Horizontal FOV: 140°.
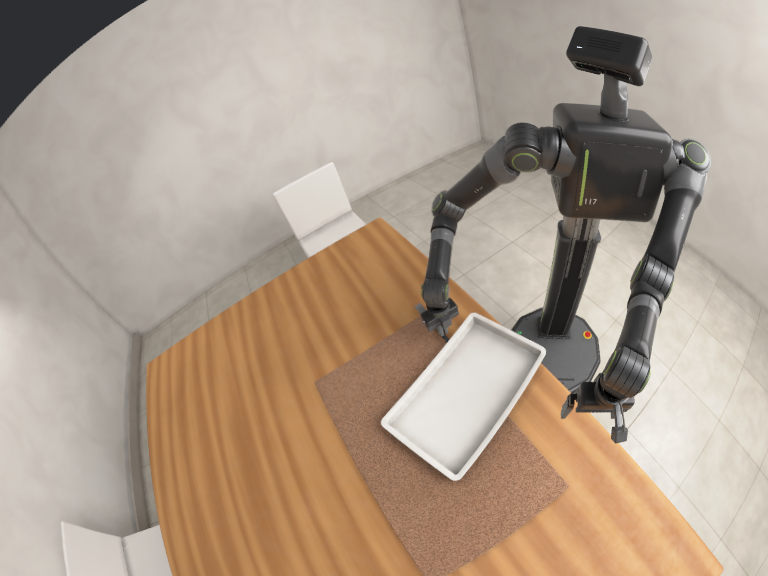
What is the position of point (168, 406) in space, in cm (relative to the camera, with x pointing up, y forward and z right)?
(-54.3, 113.3, -98.8)

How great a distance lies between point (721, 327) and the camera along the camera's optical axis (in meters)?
1.252

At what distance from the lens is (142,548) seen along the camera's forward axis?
0.892 m

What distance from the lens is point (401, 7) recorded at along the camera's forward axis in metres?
2.136

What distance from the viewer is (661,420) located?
1.134 m

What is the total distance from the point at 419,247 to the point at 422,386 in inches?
66.85

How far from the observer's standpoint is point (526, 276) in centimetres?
203.8

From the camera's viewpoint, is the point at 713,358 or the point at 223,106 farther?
the point at 223,106

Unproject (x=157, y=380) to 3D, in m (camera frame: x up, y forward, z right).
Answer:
(-0.469, 1.255, -1.147)

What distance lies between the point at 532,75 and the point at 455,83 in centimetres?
92.7

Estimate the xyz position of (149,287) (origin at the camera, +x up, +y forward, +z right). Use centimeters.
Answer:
(0.5, 256.2, -237.1)

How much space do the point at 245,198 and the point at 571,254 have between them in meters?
2.657

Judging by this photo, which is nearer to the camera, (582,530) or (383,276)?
(582,530)

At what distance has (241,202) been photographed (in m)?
2.643

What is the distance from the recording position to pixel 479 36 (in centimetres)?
243.6

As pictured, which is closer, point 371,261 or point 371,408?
point 371,408

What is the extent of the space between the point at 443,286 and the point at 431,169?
2.808 metres

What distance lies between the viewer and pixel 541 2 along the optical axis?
1.602 metres

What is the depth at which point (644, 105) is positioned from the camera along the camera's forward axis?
58.66 inches

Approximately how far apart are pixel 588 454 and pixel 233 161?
3.002m

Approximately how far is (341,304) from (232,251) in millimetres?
2131

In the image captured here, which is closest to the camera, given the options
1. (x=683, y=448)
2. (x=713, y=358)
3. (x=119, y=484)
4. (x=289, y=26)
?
(x=683, y=448)

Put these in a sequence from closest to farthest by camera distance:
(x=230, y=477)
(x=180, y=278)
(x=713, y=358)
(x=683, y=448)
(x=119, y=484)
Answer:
(x=230, y=477)
(x=683, y=448)
(x=713, y=358)
(x=119, y=484)
(x=180, y=278)
